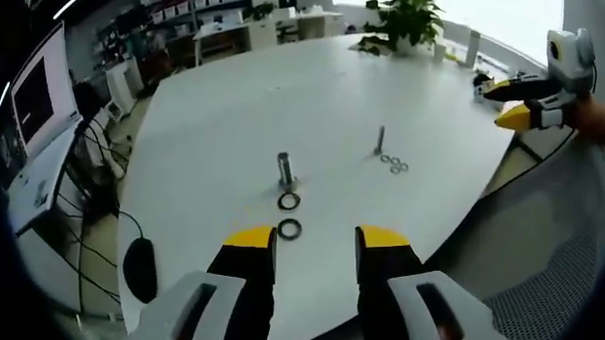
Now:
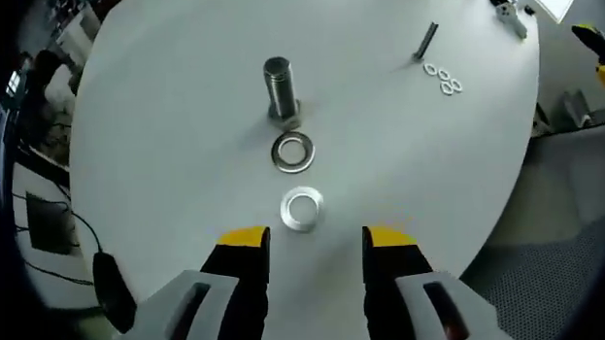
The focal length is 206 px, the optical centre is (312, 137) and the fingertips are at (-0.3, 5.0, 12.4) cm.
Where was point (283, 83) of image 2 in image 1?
[286, 165]
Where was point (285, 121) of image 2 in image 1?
[287, 186]
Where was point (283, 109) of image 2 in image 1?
[286, 180]
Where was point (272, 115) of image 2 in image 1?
[281, 182]
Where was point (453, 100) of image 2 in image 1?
[399, 176]
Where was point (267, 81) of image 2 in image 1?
[279, 163]
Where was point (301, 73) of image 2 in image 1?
[301, 160]
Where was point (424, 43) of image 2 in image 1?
[379, 141]
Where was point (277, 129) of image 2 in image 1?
[282, 190]
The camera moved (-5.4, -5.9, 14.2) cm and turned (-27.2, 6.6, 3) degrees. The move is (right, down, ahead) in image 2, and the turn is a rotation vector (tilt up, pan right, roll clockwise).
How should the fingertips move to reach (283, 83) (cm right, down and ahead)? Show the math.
Same point in image 1: (286, 165)
Lens distortion: small
With the camera's turn undone = (286, 165) rotated by (27.2, -6.6, -3) degrees = (258, 66)
Shift in x = 258 - 283 = -25 px
Pixels from centre = 258 - 312 = -54 px
Depth = (focal length × move right - pixels from centre × move ahead) / shift = (206 × (-5.4) - (-54) × 14.2) / (-25) = (-1112.4 - (-766.8)) / (-25) = -345.6 / (-25) = 13.8 cm
Right of the camera = (x - centre x) × depth / focal length = (283 - 312) × 13.8 / 206 = -1.9 cm
Down from the camera = (y - centre y) × depth / focal length = (83 - 137) × 13.8 / 206 = -3.6 cm
Offset = (right, down, depth) - fingertips = (-1.9, -3.6, 13.8) - (-0.3, 5.0, 12.4) = (-1.6, -8.6, 1.4) cm
Between the fingers? no
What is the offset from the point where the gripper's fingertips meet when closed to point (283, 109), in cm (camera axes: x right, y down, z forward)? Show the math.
Same point in image 1: (286, 180)
Lens distortion: small
With the camera's turn undone = (286, 180) rotated by (27.2, -6.6, -3) degrees = (260, 82)
Shift in y = 82 - 109 = -27 px
Pixels from centre = 82 - 137 = -55 px
Depth = (focal length × move down - pixels from centre × move ahead) / shift = (206 × (-5.9) - (-55) × 14.2) / (-27) = (-1215.4 - (-781)) / (-27) = -434.4 / (-27) = 16.1 cm
Right of the camera = (x - centre x) × depth / focal length = (283 - 312) × 16.1 / 206 = -2.3 cm
Down from the camera = (y - centre y) × depth / focal length = (109 - 137) × 16.1 / 206 = -2.2 cm
Offset = (right, down, depth) - fingertips = (-2.3, -2.2, 16.1) - (-0.3, 5.0, 12.4) = (-2.0, -7.2, 3.7) cm
Between the fingers? no
